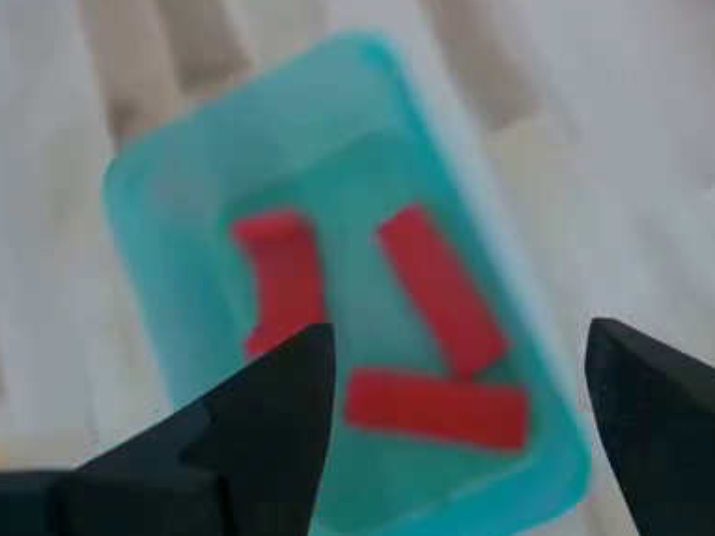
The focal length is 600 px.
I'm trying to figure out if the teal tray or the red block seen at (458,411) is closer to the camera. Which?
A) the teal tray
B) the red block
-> B
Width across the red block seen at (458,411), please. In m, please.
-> 0.022 m
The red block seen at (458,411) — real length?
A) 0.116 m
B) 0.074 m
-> B
